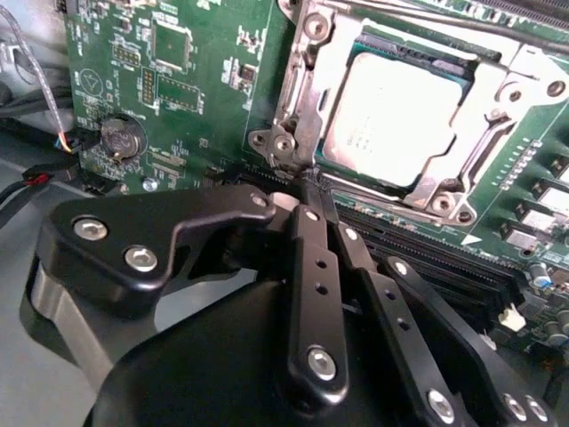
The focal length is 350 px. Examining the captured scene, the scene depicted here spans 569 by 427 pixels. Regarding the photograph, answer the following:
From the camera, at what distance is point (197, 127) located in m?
0.161

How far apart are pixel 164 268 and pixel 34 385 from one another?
9.0cm

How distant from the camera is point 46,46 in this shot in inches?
7.08

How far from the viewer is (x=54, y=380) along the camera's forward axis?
0.121 meters

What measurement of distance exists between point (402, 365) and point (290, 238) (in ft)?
0.150

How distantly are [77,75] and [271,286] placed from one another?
0.481 ft

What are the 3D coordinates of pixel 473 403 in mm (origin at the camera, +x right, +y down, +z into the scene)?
(45, 45, 82)

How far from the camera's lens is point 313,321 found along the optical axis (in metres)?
0.071

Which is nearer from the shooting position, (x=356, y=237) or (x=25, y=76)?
(x=356, y=237)

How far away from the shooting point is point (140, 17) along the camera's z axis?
14.1cm

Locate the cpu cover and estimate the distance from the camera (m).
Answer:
[463, 161], 0.131 m

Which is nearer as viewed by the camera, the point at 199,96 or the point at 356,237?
the point at 356,237

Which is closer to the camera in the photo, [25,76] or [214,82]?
[214,82]

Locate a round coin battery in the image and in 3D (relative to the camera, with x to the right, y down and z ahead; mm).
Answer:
[120,136], at (-78, -36, 168)

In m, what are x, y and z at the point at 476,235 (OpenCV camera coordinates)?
(0.084, 0.010, 0.152)

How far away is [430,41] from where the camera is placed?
0.115m

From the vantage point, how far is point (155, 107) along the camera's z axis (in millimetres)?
162

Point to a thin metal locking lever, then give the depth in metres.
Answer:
(290, 98), 0.135 metres

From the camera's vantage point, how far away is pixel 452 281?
164 millimetres

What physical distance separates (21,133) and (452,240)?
0.248 m
